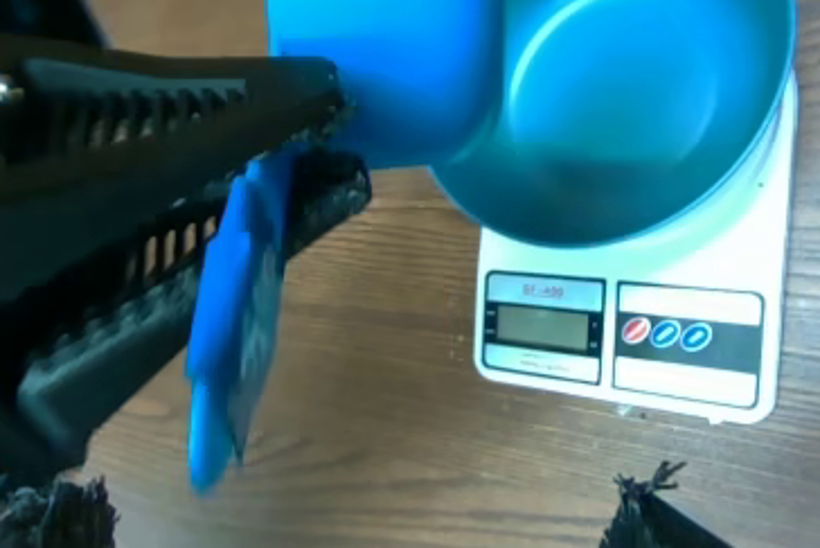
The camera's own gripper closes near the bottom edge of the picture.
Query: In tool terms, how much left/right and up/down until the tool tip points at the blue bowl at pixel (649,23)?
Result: Right by 13.8 centimetres, up by 2.6 centimetres
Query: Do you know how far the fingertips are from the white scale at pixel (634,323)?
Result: About 30.6 centimetres
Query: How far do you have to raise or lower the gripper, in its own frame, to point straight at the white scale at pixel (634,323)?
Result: Down by 11.3 centimetres
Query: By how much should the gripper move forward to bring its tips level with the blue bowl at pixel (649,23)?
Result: About 30.4 centimetres
